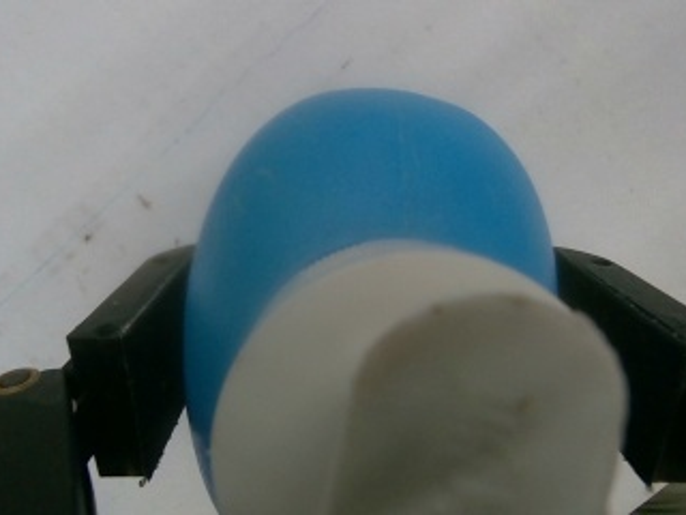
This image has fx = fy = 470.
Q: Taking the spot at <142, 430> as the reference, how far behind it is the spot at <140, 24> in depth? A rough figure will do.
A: 0.13 m
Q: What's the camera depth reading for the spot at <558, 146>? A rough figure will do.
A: 0.22 m
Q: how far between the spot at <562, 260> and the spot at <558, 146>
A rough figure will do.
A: 0.15 m
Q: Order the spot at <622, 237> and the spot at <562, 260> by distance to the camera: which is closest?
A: the spot at <562, 260>
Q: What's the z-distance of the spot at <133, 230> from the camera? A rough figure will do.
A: 0.21 m
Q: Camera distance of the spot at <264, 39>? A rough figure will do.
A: 0.21 m
